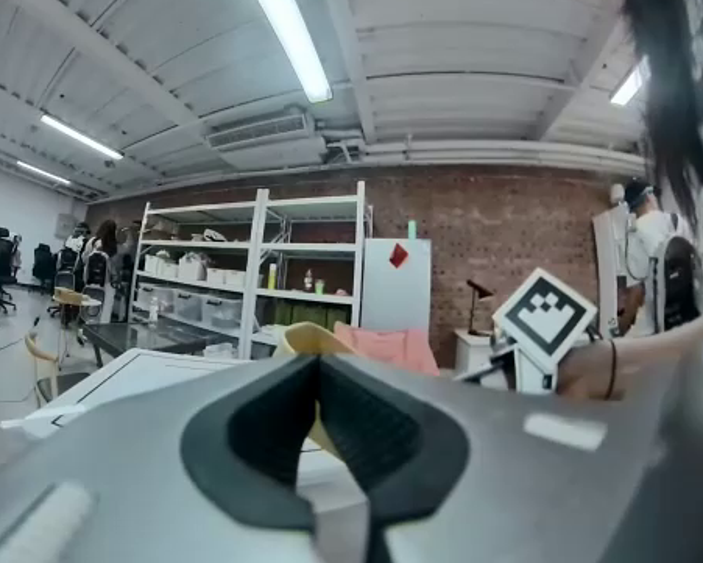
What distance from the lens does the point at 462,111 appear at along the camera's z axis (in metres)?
1.992

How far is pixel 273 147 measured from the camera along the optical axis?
2265mm

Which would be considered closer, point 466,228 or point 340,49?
point 340,49

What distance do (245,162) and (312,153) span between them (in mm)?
968

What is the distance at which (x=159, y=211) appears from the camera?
2.432m

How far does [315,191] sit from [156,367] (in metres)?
2.585

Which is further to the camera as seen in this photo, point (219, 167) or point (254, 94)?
point (219, 167)

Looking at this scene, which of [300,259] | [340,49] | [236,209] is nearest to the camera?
[340,49]

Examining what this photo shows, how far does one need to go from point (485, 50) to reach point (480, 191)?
1432mm

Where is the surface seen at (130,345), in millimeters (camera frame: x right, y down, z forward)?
(-1173, 409, 954)

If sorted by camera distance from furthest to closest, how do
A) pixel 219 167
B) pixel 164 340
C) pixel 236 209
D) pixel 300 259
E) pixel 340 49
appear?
1. pixel 219 167
2. pixel 300 259
3. pixel 236 209
4. pixel 340 49
5. pixel 164 340

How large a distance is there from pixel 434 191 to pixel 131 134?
4225mm

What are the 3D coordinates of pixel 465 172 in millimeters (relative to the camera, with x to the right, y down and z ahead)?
(1346, -1197, 2436)

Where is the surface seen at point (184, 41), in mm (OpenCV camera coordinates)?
(-1306, -1929, 991)

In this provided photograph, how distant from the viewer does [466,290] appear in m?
2.393

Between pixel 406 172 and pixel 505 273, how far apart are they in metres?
1.561

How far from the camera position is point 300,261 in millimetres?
2687

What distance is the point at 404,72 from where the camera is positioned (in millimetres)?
1582

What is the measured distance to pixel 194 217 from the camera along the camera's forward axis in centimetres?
267.9

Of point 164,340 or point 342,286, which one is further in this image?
point 342,286

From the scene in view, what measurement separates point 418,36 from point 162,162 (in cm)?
426.1

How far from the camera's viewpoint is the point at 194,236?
2.325 m

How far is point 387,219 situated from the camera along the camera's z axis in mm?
2573
